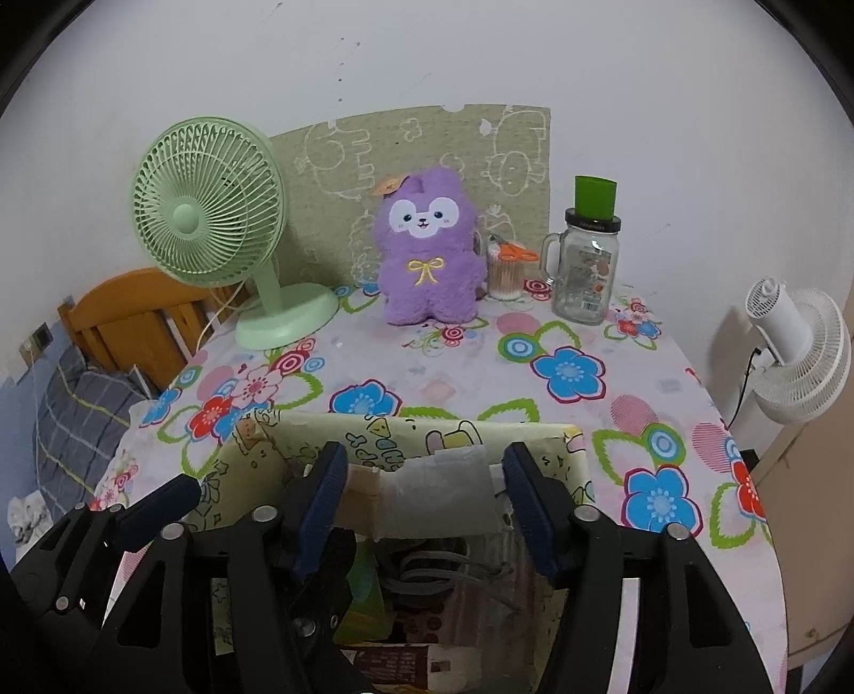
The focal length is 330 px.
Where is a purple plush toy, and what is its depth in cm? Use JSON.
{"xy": [431, 270], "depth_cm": 39.1}
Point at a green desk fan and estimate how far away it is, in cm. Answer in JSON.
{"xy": [208, 189], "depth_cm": 25.1}
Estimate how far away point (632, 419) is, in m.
0.269
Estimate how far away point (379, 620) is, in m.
0.123
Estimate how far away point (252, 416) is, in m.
0.182
